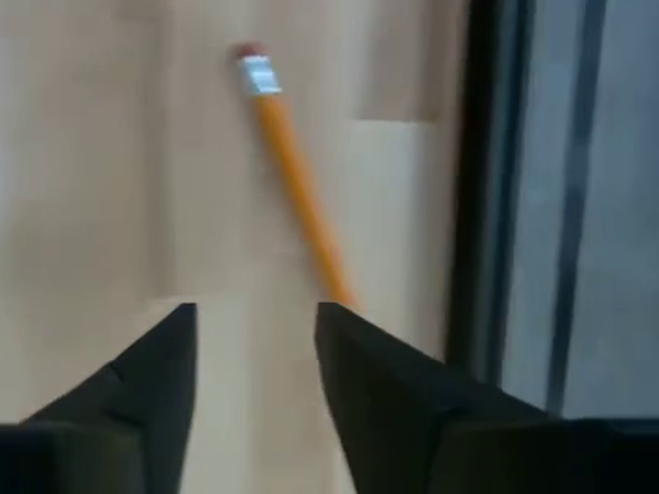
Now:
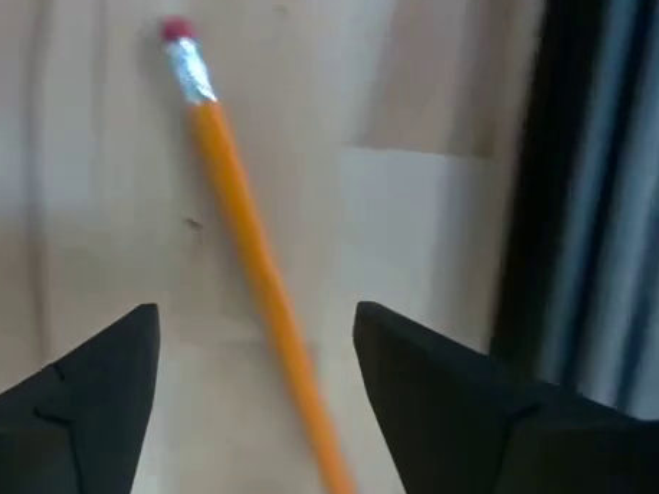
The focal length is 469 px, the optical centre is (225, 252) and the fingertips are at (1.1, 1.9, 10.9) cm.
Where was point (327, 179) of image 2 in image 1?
[340, 142]
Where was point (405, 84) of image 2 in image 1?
[384, 74]
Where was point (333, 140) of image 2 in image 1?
[342, 115]
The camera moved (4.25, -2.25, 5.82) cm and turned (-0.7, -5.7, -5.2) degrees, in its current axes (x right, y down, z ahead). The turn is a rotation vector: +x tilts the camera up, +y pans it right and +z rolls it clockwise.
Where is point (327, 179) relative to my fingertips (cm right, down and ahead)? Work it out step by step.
Match in image 1: (340, 142)
Lens distortion: small
With the camera's turn undone = (340, 142) rotated by (0.7, 5.7, 5.2) degrees = (401, 146)
Parallax in x = 401 - 327 = 74 px
Pixels from centre = 401 - 225 = 176 px
Depth = (focal length * move right - pixels from centre * move ahead) / parallax = (469 * 4.25 - 176 * 5.82) / 74 = (1993.25 - 1024.32) / 74 = 968.93 / 74 = 13.1 cm
Right of the camera = (x - centre x) * depth / focal length = (327 - 225) * 13.1 / 469 = 2.8 cm
Down from the camera = (y - centre y) * depth / focal length = (179 - 252) * 13.1 / 469 = -2.0 cm
Offset = (right, down, depth) - fingertips = (2.8, -2.0, 13.1) - (1.1, 1.9, 10.9) = (1.7, -3.9, 2.2) cm
Would the fingertips close on that exact spot? no
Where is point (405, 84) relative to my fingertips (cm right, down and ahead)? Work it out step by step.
Match in image 1: (384, 74)
Lens distortion: small
With the camera's turn undone = (384, 74) rotated by (0.7, 5.7, 5.2) degrees = (456, 78)
Parallax in x = 456 - 405 = 51 px
Pixels from centre = 456 - 225 = 231 px
Depth = (focal length * move right - pixels from centre * move ahead) / parallax = (469 * 4.25 - 231 * 5.82) / 51 = (1993.25 - 1344.42) / 51 = 648.83 / 51 = 12.7 cm
Right of the camera = (x - centre x) * depth / focal length = (405 - 225) * 12.7 / 469 = 4.9 cm
Down from the camera = (y - centre y) * depth / focal length = (84 - 252) * 12.7 / 469 = -4.5 cm
Offset = (right, down, depth) - fingertips = (4.9, -4.5, 12.7) - (1.1, 1.9, 10.9) = (3.8, -6.4, 1.8) cm
Would the fingertips close on that exact spot? no
